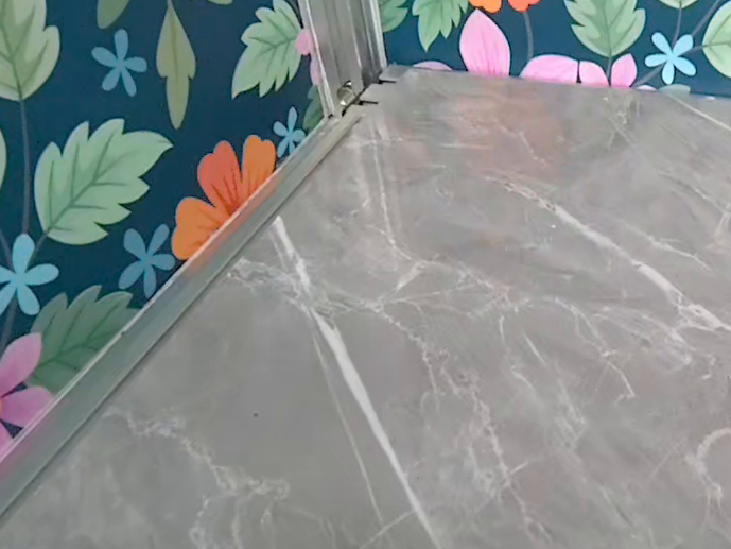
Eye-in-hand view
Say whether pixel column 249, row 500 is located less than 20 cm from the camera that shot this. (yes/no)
No
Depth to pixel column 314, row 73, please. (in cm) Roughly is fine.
Approximately 49 cm.
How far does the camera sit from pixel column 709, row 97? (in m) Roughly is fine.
Depth: 0.43 m.
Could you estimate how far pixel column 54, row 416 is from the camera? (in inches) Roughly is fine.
It's 12 in away.
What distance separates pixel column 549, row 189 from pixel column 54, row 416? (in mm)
Around 220 mm, point to point.
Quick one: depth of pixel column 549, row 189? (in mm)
Its depth is about 353 mm.
